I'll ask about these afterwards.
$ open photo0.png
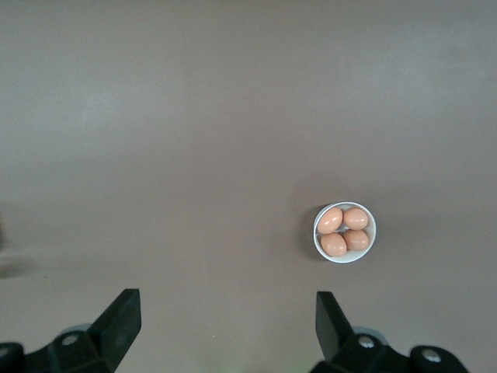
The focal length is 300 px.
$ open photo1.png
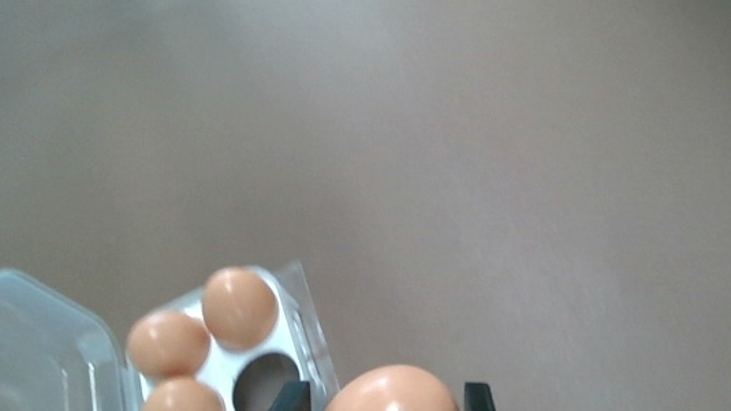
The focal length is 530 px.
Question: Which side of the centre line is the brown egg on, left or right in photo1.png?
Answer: left

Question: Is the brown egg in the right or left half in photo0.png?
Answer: right

